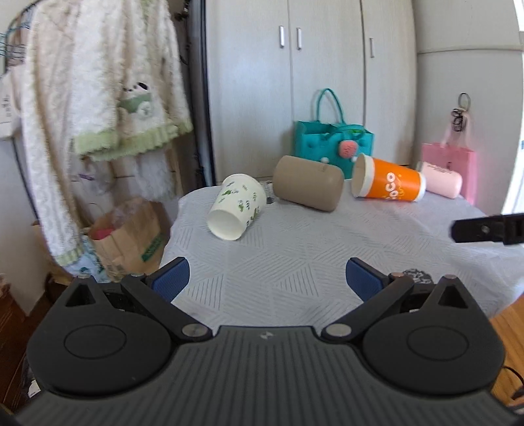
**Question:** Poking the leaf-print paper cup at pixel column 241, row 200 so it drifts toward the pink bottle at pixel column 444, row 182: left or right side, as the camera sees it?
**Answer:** left

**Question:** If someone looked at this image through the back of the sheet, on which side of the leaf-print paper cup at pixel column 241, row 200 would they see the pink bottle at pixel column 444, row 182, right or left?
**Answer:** left

